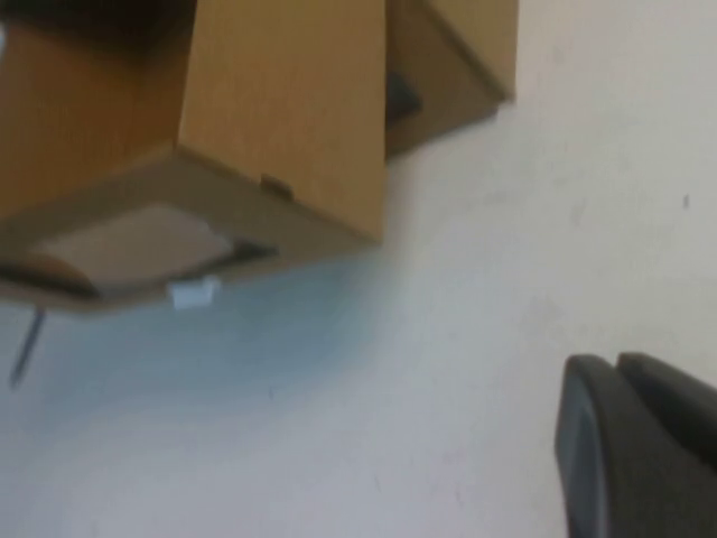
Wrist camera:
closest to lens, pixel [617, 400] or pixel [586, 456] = pixel [586, 456]
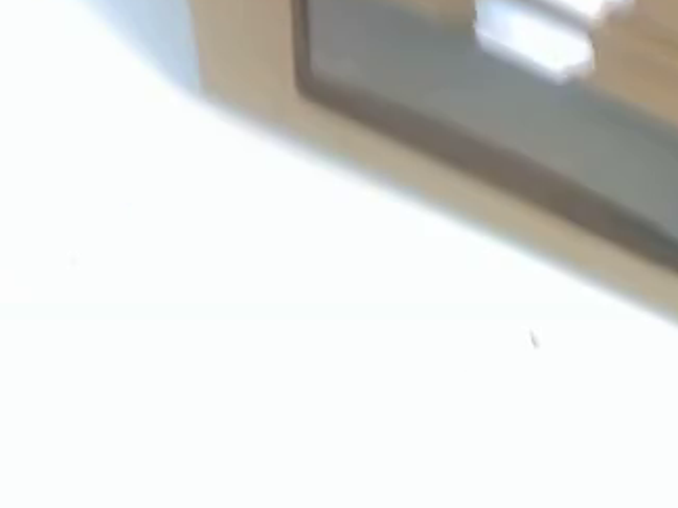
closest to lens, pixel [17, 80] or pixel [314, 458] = pixel [314, 458]
